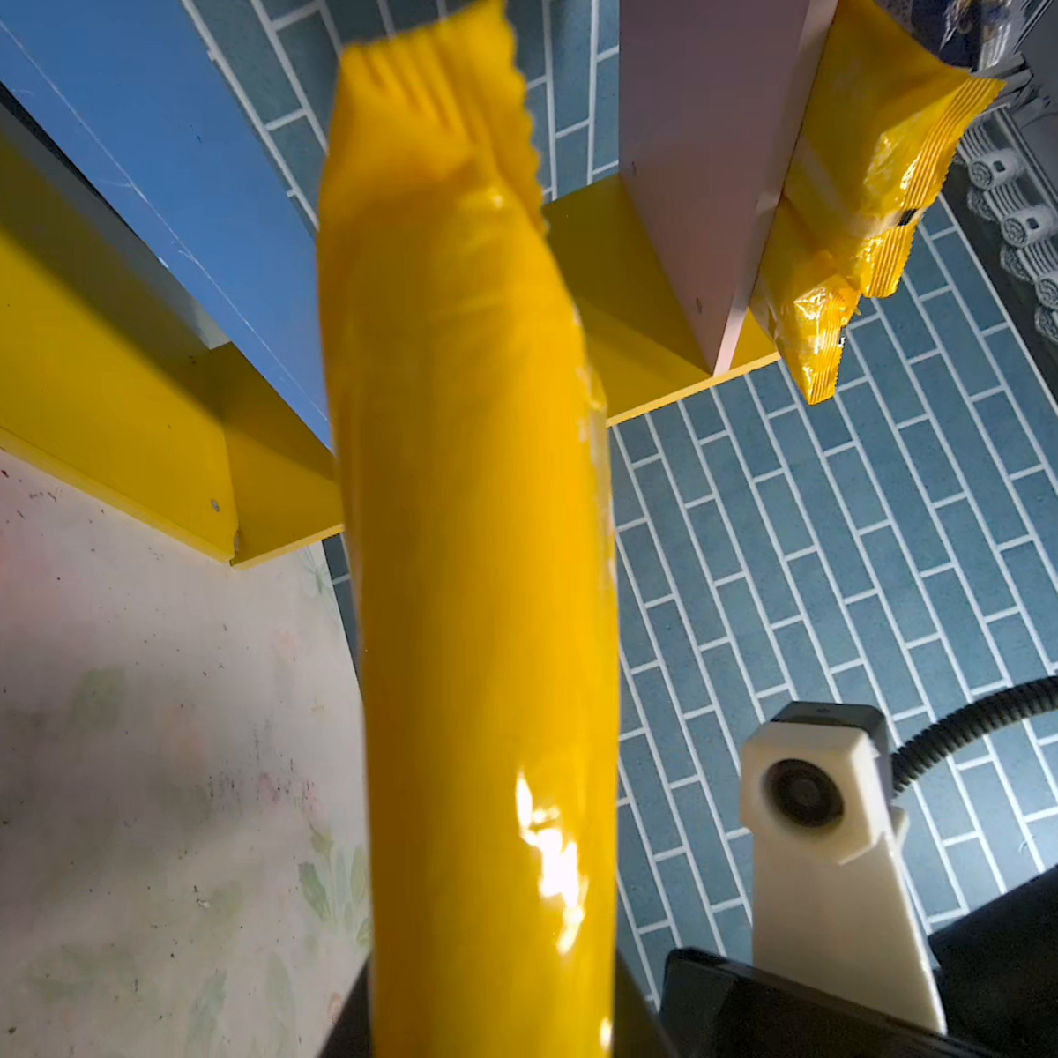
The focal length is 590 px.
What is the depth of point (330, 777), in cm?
53.4
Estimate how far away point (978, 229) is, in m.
0.703
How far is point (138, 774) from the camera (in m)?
0.320
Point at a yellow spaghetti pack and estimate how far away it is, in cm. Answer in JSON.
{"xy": [891, 108], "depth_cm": 21.9}
